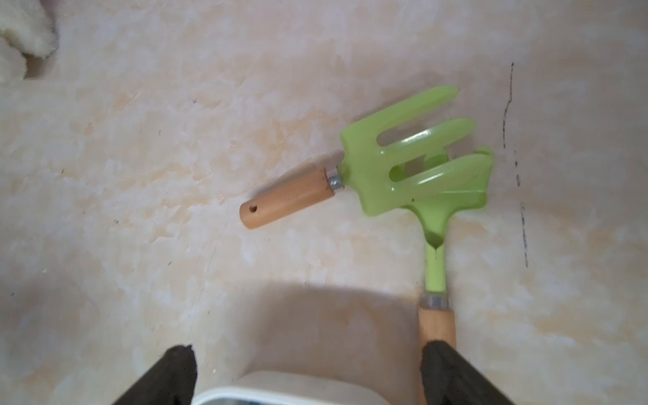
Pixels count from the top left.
In terms of distance to the camera, between point (254, 33) and the long shank @ (434, 263) the larger belongs to point (254, 33).
In camera coordinates, point (592, 57) has a depth of 0.225 m.
The camera sees point (628, 26) at a depth of 0.224 m.
Between point (163, 59) and point (565, 13), the one that comes first in depth is point (565, 13).
